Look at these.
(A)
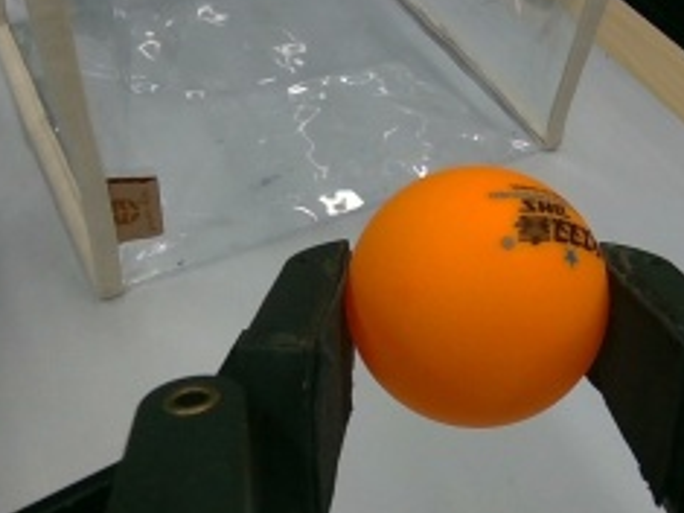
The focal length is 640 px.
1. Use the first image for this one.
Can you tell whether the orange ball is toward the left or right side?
Right
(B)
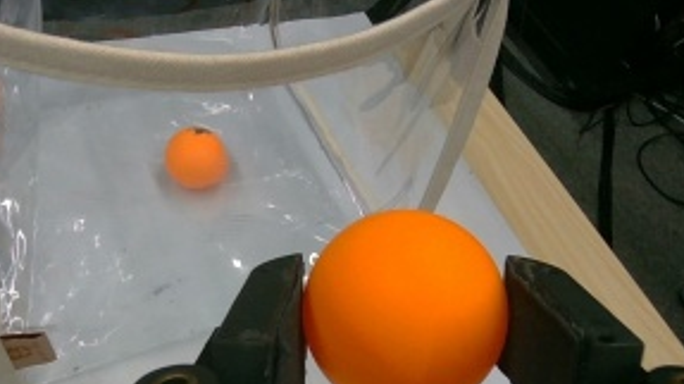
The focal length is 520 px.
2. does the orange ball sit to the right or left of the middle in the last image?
Left
